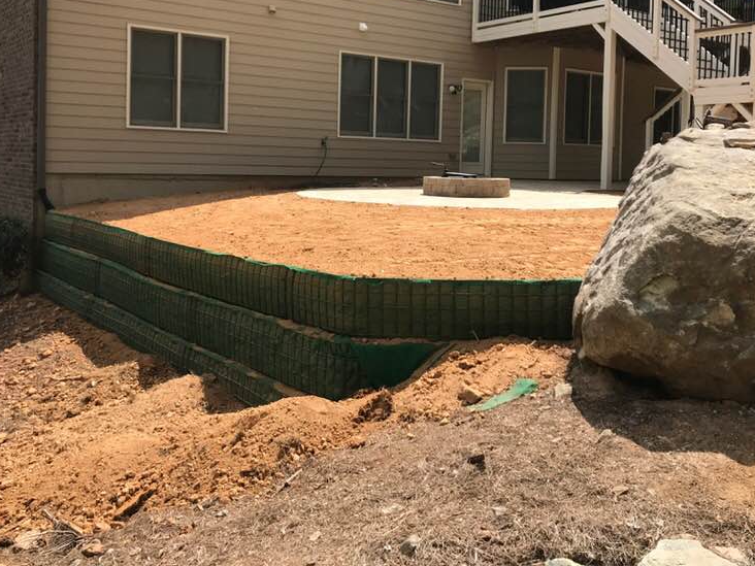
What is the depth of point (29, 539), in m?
3.77
